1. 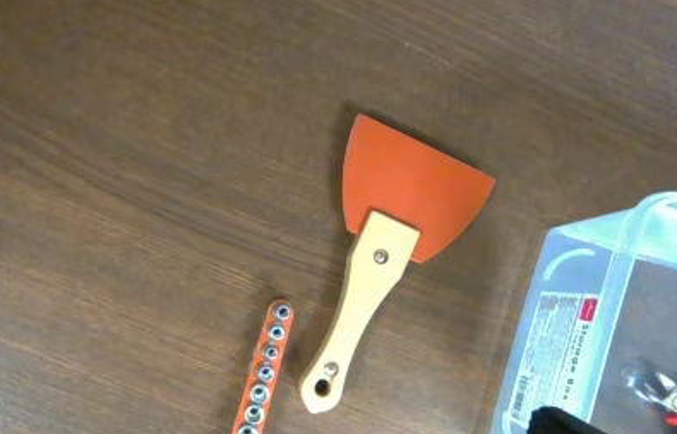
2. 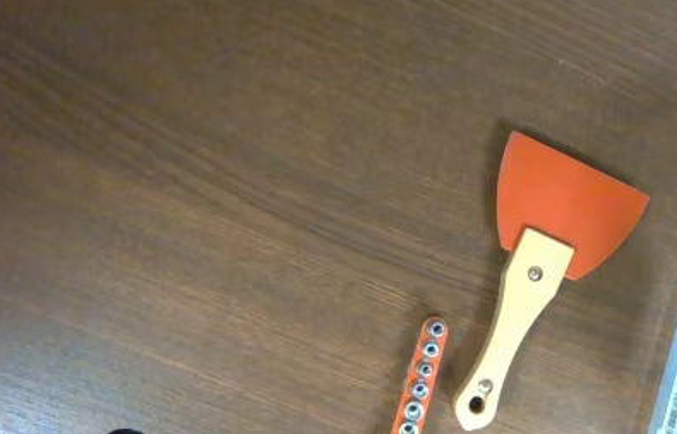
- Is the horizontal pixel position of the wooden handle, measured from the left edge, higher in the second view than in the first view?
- Yes
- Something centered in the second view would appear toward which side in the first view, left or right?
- Left
